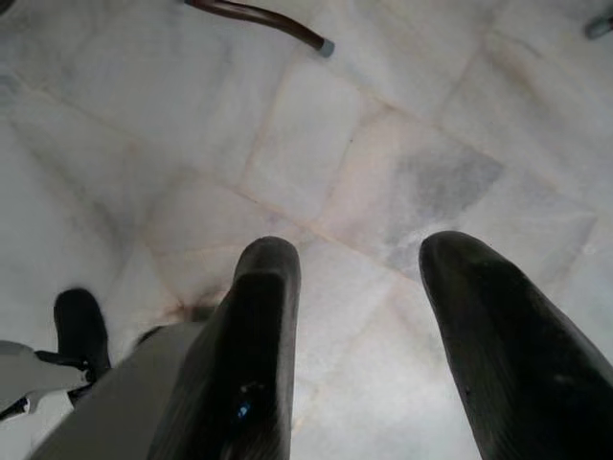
| 3D dist the spot at pixel (516, 162) to the spot at pixel (592, 37) | 24.1 centimeters. |
| distance camera to the spot at pixel (592, 37) | 64.9 centimeters. |
| camera depth of the spot at pixel (252, 162) | 64.5 centimeters. |
| camera depth of the spot at pixel (517, 273) | 7.4 centimeters. |
| the spot at pixel (397, 38) depth from viewpoint | 65.3 centimeters. |
| estimated 3D distance, the spot at pixel (252, 162) to the spot at pixel (397, 38) | 32.4 centimeters. |
| viewer distance to the spot at pixel (335, 440) | 64.6 centimeters. |
| the spot at pixel (210, 106) distance from viewpoint | 64.6 centimeters. |
